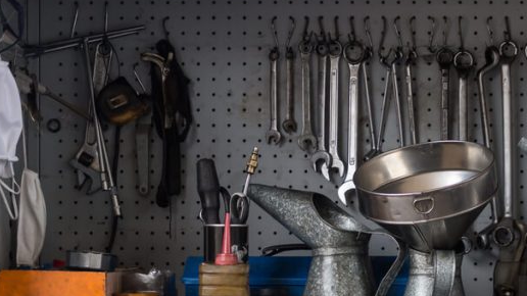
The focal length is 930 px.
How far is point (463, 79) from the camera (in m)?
1.67
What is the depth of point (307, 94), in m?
1.69
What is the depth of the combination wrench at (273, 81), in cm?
168.9
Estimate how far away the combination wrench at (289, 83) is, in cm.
168.8
